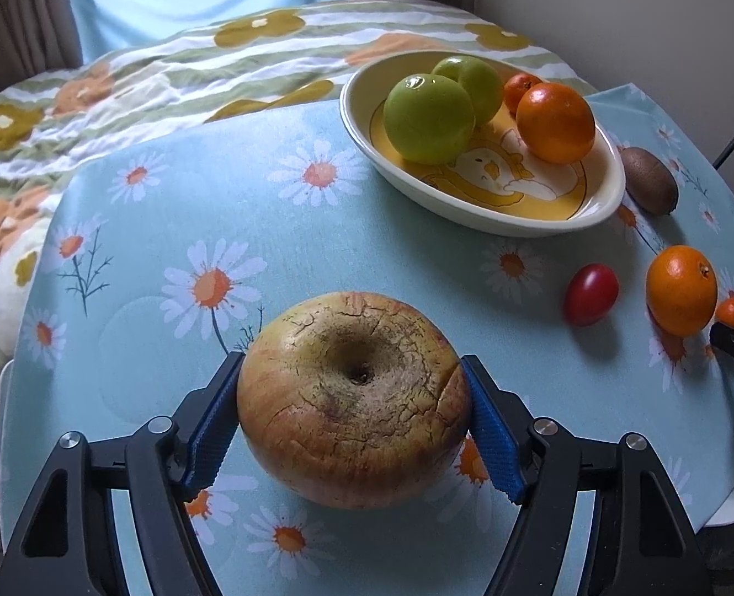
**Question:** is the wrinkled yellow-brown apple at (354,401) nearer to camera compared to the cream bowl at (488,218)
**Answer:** yes

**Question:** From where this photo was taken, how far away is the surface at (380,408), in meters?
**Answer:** Maybe 0.082 meters.

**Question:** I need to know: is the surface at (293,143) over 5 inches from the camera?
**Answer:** yes

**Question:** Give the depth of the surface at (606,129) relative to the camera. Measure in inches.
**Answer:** Somewhere near 9.9 inches.

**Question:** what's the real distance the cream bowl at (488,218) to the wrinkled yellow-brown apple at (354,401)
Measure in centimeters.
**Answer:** Best guess: 10.4 centimeters.

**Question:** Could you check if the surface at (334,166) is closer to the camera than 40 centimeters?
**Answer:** yes

